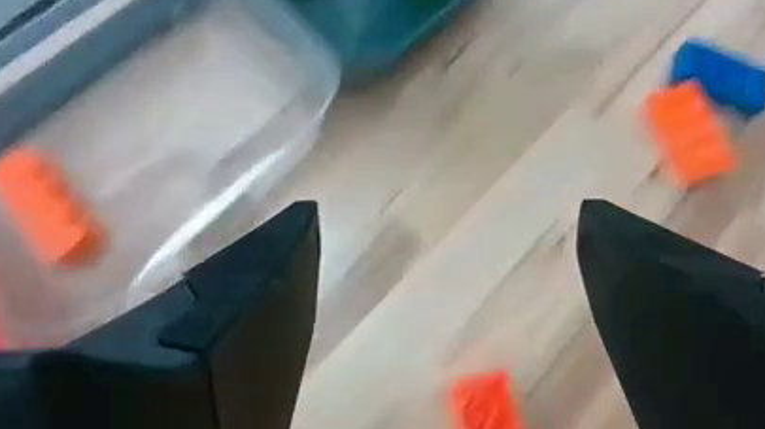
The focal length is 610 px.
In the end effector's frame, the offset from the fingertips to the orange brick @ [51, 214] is 19.5 centimetres to the left, 10.2 centimetres down and 19.6 centimetres forward.
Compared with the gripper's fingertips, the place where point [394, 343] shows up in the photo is lower.
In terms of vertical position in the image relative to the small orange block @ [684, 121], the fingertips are further down.
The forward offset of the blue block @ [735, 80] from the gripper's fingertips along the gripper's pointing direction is 31.9 centimetres.
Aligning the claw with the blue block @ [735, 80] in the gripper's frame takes 23.2 centimetres to the right and 6.0 centimetres down.
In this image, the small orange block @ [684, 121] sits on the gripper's right.
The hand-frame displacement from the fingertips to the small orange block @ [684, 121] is 18.7 centimetres to the right, 8.3 centimetres down and 29.3 centimetres forward.
